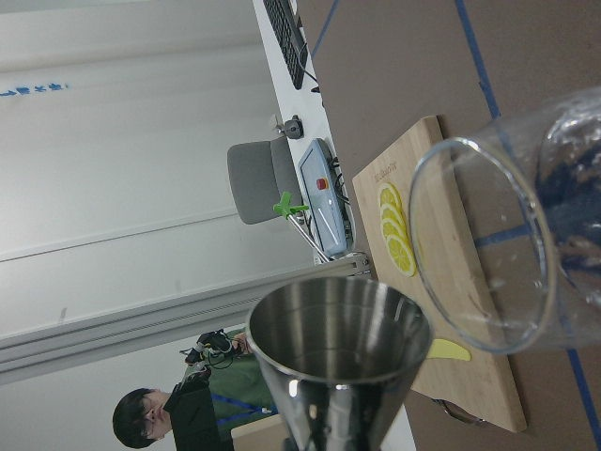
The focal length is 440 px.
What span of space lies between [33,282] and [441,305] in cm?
266.4

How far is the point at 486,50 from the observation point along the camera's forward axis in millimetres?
374

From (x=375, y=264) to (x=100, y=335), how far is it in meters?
0.42

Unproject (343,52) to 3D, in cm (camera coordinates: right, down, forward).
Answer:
(6.3, -26.4, 65.6)

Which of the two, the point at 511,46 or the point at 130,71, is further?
the point at 130,71

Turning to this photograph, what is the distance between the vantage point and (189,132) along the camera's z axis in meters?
2.68

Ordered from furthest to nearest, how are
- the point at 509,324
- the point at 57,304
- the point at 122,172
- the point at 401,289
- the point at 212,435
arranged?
the point at 122,172
the point at 57,304
the point at 212,435
the point at 401,289
the point at 509,324

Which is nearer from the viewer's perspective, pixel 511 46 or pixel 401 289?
pixel 511 46

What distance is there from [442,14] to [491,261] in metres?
0.34

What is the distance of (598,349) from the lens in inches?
12.96

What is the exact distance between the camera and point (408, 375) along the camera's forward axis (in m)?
0.20

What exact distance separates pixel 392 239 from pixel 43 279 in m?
2.38

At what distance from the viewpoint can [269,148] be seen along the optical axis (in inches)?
91.60

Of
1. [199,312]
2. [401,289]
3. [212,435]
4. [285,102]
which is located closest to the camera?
[401,289]

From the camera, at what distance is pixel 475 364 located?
0.46 metres

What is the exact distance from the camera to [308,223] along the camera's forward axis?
1373mm

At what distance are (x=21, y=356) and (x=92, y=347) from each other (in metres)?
0.09

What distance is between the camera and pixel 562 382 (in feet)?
1.22

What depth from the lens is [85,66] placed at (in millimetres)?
2301

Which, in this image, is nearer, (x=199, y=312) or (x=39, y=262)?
(x=199, y=312)

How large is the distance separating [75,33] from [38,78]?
32.7cm

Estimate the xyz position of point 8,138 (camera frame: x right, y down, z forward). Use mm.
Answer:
(-1662, -509, 2474)

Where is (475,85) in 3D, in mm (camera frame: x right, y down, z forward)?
(158, -130, 396)
